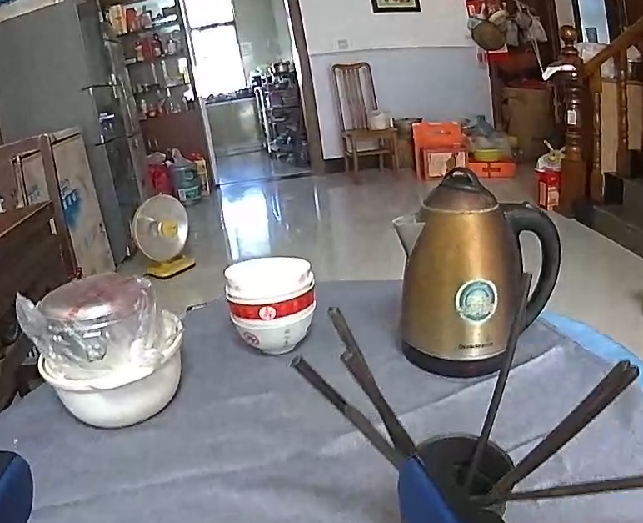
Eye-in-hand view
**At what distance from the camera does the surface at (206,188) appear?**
approx. 442.7cm

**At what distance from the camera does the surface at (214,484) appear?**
approx. 44.9cm

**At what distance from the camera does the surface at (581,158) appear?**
approx. 294.6cm

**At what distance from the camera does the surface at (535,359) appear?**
approx. 60.5cm

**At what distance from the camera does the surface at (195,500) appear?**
approx. 42.9cm

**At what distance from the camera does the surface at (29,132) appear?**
approx. 256.5cm

